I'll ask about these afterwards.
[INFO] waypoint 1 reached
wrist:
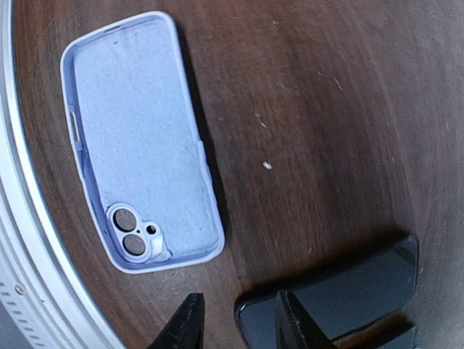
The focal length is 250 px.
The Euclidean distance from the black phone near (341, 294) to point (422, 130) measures 14 cm.
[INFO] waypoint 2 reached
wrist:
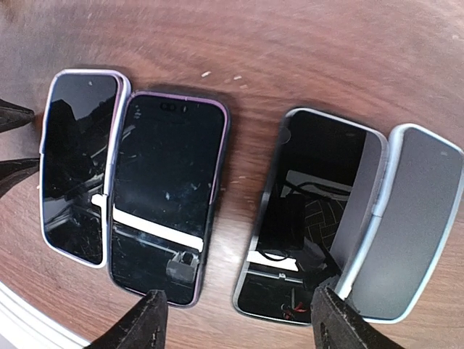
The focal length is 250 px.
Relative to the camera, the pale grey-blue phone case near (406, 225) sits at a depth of 14 cm.
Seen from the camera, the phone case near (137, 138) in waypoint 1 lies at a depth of 13 cm.
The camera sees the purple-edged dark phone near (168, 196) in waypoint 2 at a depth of 16 cm.
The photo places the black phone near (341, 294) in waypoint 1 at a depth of 15 cm.
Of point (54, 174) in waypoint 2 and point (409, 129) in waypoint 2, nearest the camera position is point (409, 129) in waypoint 2.
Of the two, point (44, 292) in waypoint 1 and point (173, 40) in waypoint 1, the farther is point (44, 292) in waypoint 1.
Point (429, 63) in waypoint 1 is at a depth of 14 cm.
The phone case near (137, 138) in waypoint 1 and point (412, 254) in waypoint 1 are 21 cm apart.
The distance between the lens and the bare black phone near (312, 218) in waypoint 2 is 15 cm.
